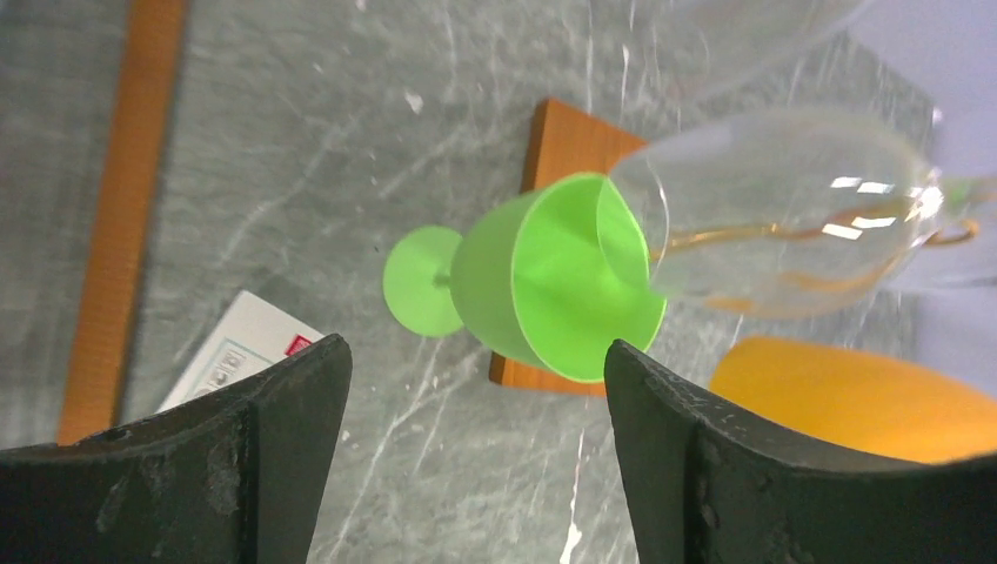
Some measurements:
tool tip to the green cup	54 millimeters.
